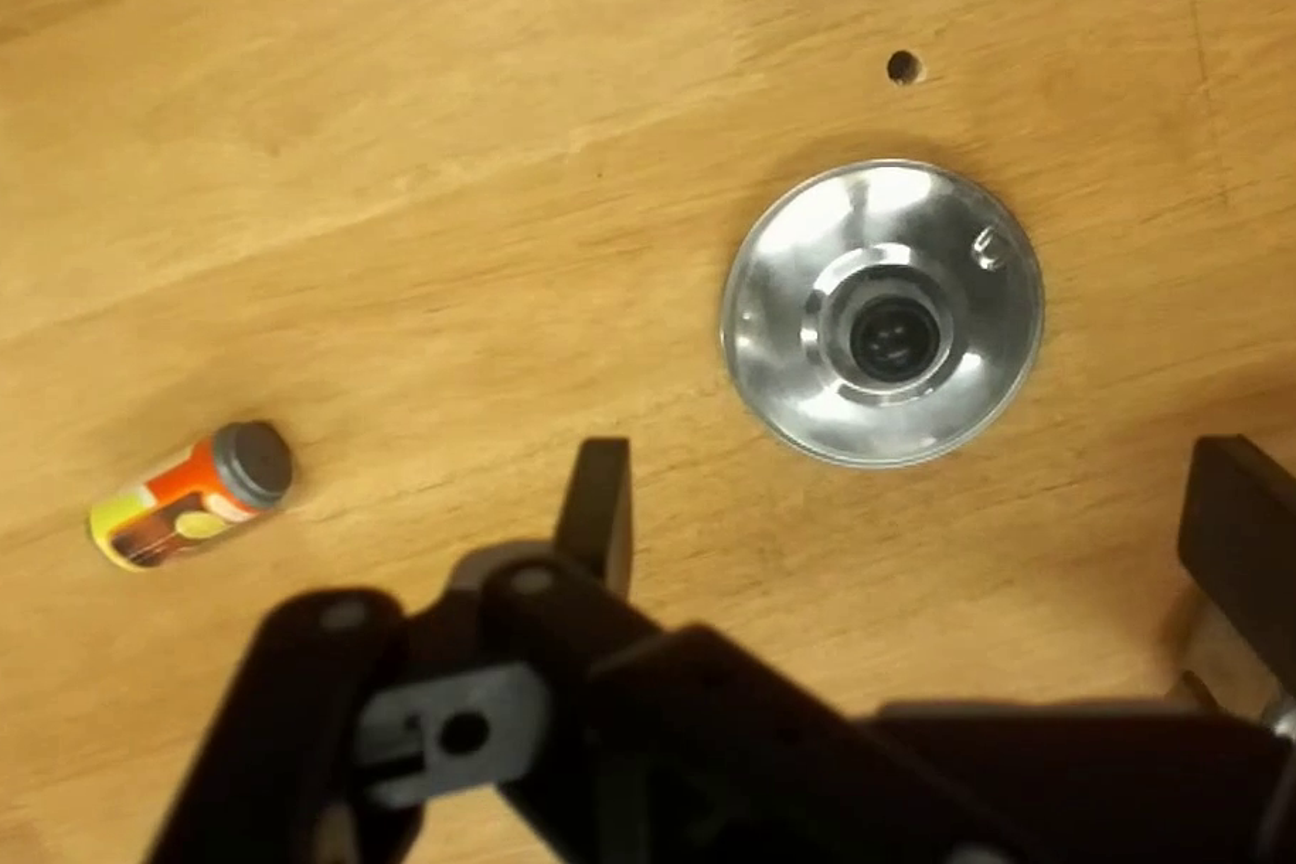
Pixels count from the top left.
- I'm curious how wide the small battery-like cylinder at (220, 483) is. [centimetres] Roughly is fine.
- Approx. 3 centimetres.
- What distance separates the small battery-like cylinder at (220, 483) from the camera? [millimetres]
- Approx. 308 millimetres.
